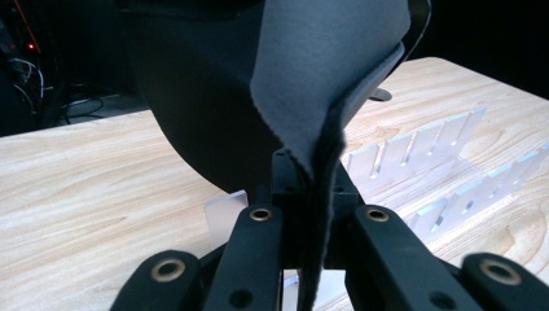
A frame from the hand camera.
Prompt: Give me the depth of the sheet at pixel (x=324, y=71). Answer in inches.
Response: Around 2.7 inches.

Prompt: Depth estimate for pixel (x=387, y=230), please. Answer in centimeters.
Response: Around 6.9 centimeters.

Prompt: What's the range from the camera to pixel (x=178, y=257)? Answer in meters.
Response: Around 0.061 meters.

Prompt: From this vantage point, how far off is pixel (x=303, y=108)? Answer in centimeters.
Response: Around 7.2 centimeters.

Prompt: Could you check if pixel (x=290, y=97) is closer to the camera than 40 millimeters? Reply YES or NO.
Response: NO.

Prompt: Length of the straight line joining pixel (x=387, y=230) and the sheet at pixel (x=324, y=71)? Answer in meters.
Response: Around 0.042 meters.

